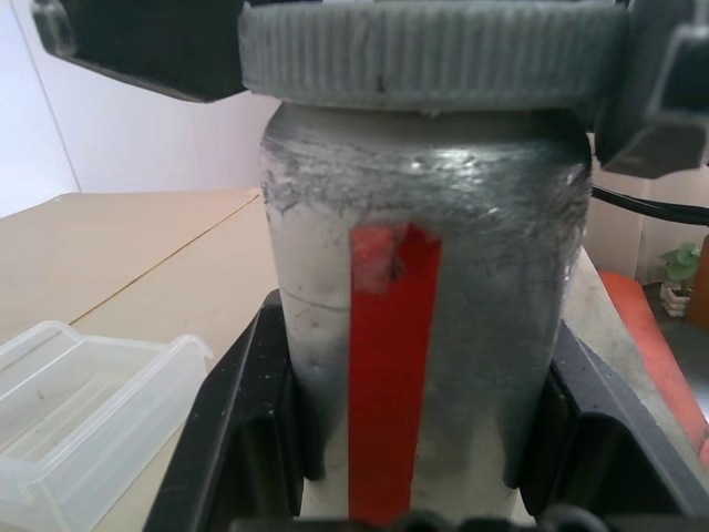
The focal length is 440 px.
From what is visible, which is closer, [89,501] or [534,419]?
[534,419]

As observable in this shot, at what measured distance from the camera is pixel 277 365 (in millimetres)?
66

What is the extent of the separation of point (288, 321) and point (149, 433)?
7.50 inches

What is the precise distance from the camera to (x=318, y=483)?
0.235ft

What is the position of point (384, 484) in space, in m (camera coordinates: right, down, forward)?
(0.005, 0.033, 0.066)

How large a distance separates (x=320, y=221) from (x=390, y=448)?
34mm

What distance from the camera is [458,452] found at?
63mm

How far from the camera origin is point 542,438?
6.5cm

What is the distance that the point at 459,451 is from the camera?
6.3 cm

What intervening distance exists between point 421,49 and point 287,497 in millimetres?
64

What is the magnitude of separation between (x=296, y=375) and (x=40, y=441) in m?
0.216

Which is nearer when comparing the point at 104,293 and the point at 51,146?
the point at 104,293

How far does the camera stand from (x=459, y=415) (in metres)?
0.060

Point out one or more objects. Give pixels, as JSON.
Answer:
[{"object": "jar", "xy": [415, 334]}]

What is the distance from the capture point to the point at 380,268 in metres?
0.055

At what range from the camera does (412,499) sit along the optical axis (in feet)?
0.222

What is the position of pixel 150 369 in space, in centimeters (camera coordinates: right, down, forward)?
(-9.7, 4.8, 20.6)

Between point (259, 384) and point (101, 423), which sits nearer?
point (259, 384)
